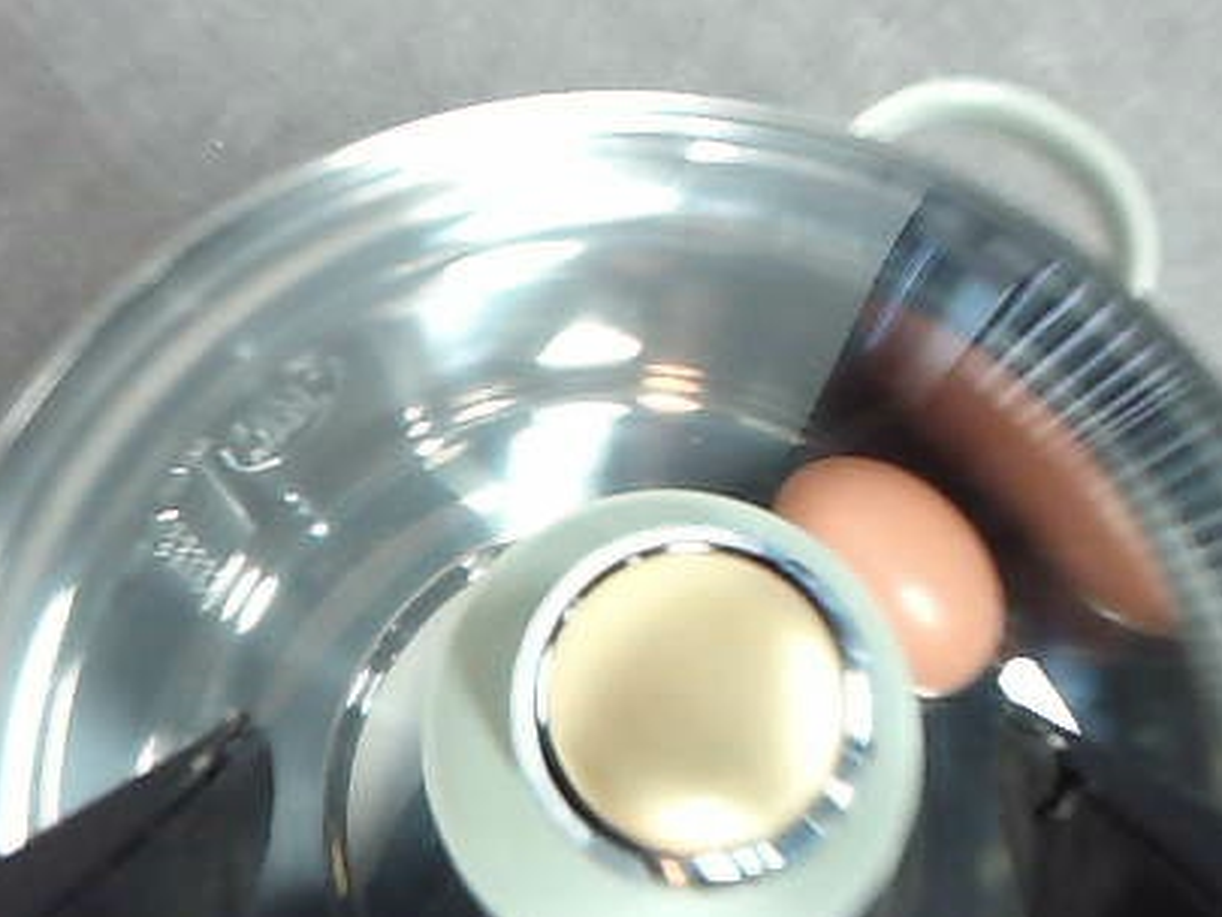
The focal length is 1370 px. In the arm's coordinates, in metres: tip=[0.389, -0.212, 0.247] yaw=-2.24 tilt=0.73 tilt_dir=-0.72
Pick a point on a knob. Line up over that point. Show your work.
Knob: pixel (689, 731)
Where the gripper would land: (622, 811)
Error right in the image ≈ 0.008 m
Error up in the image ≈ 0.009 m
Image right, in the arm's axes = (cos(yaw), sin(yaw)) = (cos(-2.24), sin(-2.24)) = (-0.620, -0.784)
Image up, in the arm's axes = (-sin(yaw), cos(yaw)) = (0.784, -0.620)
Move = error right * image right + error up * image up = 0.008 * (-0.620, -0.784) + 0.009 * (0.784, -0.620) = (0.002, -0.012) m
New position = tip + move = (0.389, -0.212) + (0.002, -0.012) = (0.391, -0.224) m
Distance to move = sqrt(0.002^2 + (-0.012)^2) = 0.012 m
Lined up before moving (within 0.02 m)? 0.012 < 0.02, so yes
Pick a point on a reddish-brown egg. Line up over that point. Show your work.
Reddish-brown egg: pixel (900, 562)
Where the gripper would land: (622, 811)
Error right in the image ≈ 0.062 m
Error up in the image ≈ 0.065 m
Image right, in the arm's axes = (cos(yaw), sin(yaw)) = (cos(-2.24), sin(-2.24)) = (-0.620, -0.784)
Image up, in the arm's axes = (-sin(yaw), cos(yaw)) = (0.784, -0.620)
Move = error right * image right + error up * image up = 0.062 * (-0.620, -0.784) + 0.065 * (0.784, -0.620) = (0.013, -0.089) m
New position = tip + move = (0.389, -0.212) + (0.013, -0.089) = (0.402, -0.301) m
Distance to move = sqrt(0.013^2 + (-0.089)^2) = 0.090 m
Lined up before moving (within 0.02 m)? 0.090 >= 0.02, so no
